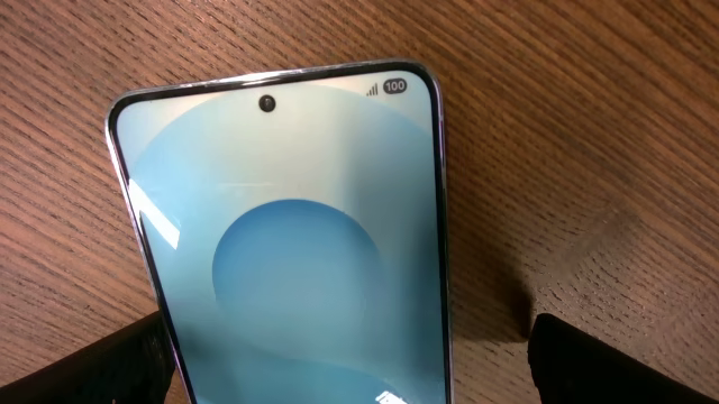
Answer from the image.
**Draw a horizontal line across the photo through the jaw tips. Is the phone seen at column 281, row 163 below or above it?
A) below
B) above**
B

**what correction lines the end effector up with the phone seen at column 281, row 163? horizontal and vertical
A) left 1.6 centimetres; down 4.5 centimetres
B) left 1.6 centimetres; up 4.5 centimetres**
B

